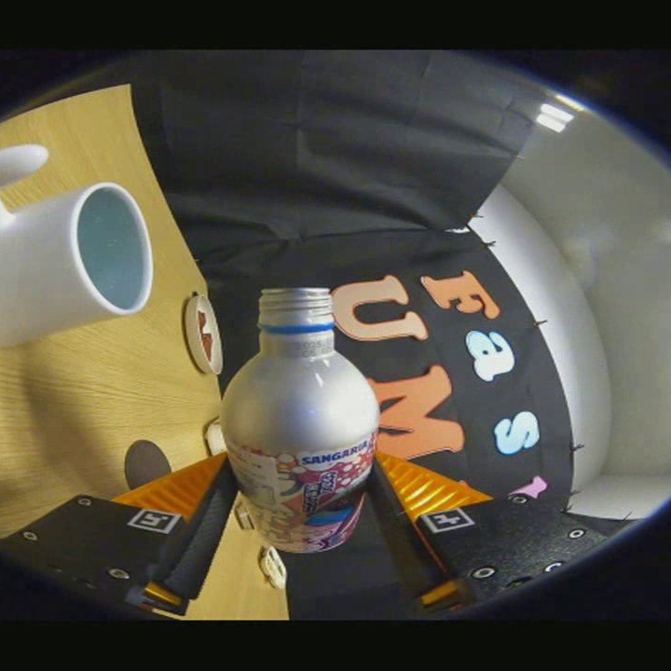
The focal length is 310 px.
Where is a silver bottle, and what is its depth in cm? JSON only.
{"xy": [300, 409], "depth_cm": 9.9}
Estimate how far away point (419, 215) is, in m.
0.938
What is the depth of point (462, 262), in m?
1.000
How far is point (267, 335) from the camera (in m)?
0.108
